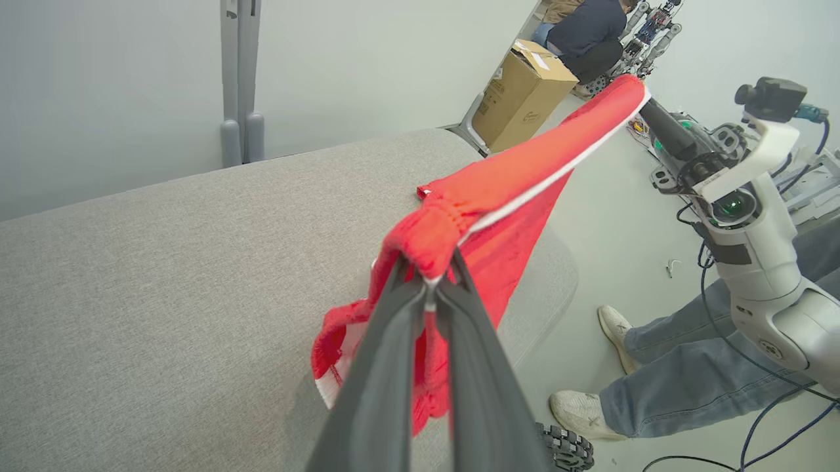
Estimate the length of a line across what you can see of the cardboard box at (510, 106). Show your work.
Physical size ≈ 42.7 cm
Edge pixels: (484, 141), (551, 54)
Apparent size = √((551 − 484)² + (141 − 54)²) = 110 px
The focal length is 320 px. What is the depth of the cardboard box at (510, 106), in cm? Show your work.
Depth = focal length × physical size / apparent size = 320 × 42.7 / 110 = 124.2 cm
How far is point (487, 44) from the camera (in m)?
1.020
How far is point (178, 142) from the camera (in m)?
0.628
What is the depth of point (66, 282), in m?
0.288
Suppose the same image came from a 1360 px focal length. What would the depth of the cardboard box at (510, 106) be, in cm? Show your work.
Depth = focal length × physical size / apparent size = 1360 × 42.7 / 110 = 527.9 cm
